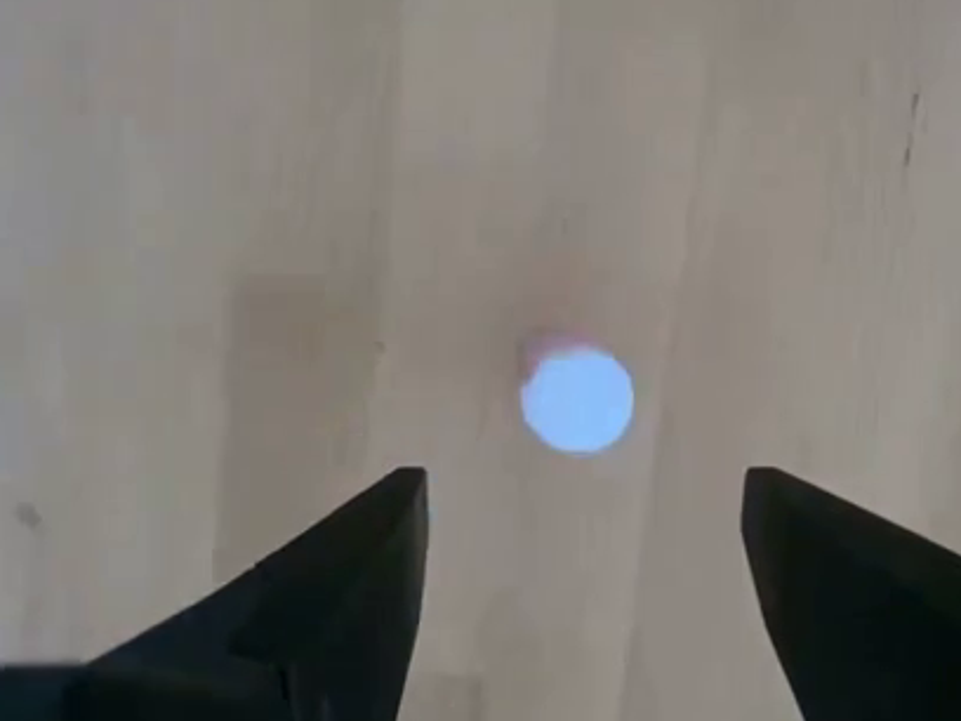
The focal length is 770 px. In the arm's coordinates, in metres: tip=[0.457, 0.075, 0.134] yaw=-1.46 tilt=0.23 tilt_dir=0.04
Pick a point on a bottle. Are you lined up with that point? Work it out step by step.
Bottle: at (578, 399)
Where the gripper would land: (549, 400)
Offset right in the image ≈ 0.007 m
Offset up in the image ≈ 0.000 m
Image right, in the arm's axes = (cos(yaw), sin(yaw)) = (cos(-1.46), sin(-1.46)) = (0.111, -0.994)
Image up, in the arm's axes = (-sin(yaw), cos(yaw)) = (0.994, 0.111)
Move = offset right · image right + offset up · image up = 0.007 · (0.111, -0.994) + 0.000 · (0.994, 0.111) = (0.001, -0.007) m
Target = tip + move = (0.457, 0.075) + (0.001, -0.007) = (0.458, 0.068) m
Distance to move = √(0.001² + (-0.007)²) = 0.007 m
Lined up (within 0.02 m)? 0.007 < 0.02, so yes
